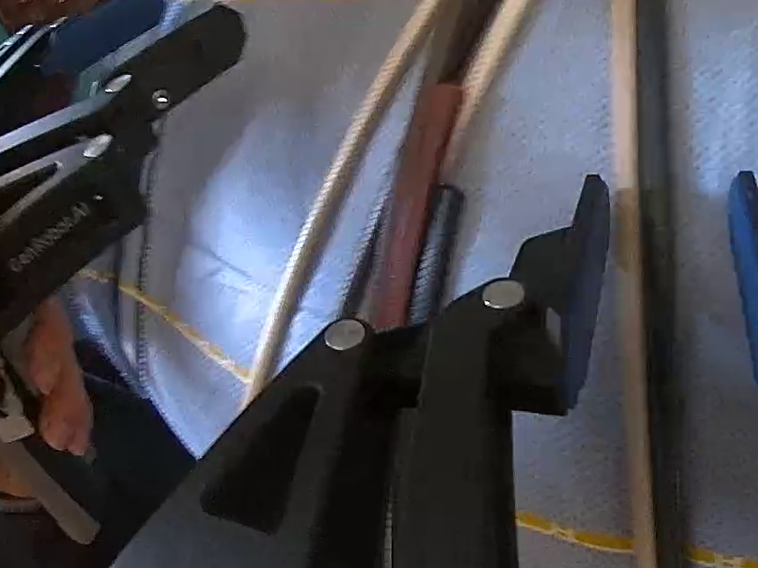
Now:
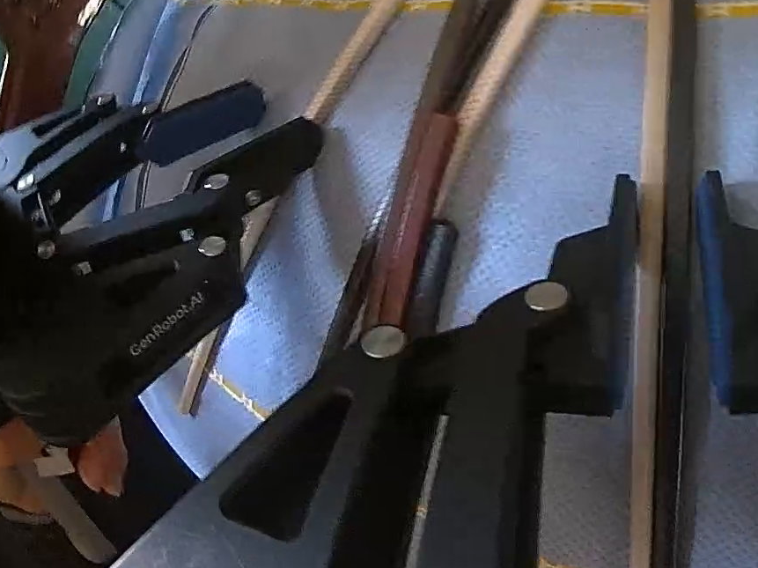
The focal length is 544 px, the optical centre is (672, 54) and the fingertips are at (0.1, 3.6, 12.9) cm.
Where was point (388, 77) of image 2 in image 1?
[393, 55]
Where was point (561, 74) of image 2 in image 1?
[558, 42]
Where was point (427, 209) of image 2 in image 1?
[433, 175]
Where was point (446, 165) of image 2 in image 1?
[452, 131]
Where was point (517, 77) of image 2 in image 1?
[517, 46]
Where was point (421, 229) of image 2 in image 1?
[427, 195]
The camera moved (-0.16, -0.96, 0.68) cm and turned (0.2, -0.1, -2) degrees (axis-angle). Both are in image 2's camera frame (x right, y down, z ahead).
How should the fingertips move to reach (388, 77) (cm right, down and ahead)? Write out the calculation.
In image 1: (393, 55)
Lens distortion: too large to triangulate
Depth ≈ 16.4 cm
Right of the camera ≈ -9.5 cm
Down from the camera ≈ 0.8 cm
From the fingertips = (right, down, depth) - fingertips = (-9.5, 0.8, 16.4) - (0.1, 3.6, 12.9) = (-9.6, -2.8, 3.5) cm
Would closing now pinch that exact spot? no
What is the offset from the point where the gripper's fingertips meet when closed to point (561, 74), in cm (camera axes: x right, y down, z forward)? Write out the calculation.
In image 1: (558, 42)
Lens distortion: small
Without the rotation = (558, 42) rotated by (-0.2, 0.1, 2) degrees = (559, 40)
Shift in y = 40 - 74 = -34 px
Pixels from centre = 40 - 54 = -14 px
Depth = (focal length · move down - pixels from centre · move ahead) / shift = (544 · (-0.96) - (-14) · 0.68) / (-34) = (-522.24 - (-9.52)) / (-34) = -512.72 / (-34) = 15.1 cm
Right of the camera = (x - centre x) · depth / focal length = (561 - 672) · 15.1 / 544 = -3.1 cm
Down from the camera = (y - centre y) · depth / focal length = (74 - 54) · 15.1 / 544 = 0.6 cm
From the fingertips = (right, down, depth) - fingertips = (-3.1, 0.6, 15.1) - (0.1, 3.6, 12.9) = (-3.2, -3.0, 2.2) cm
Would closing now pinch that exact spot? no
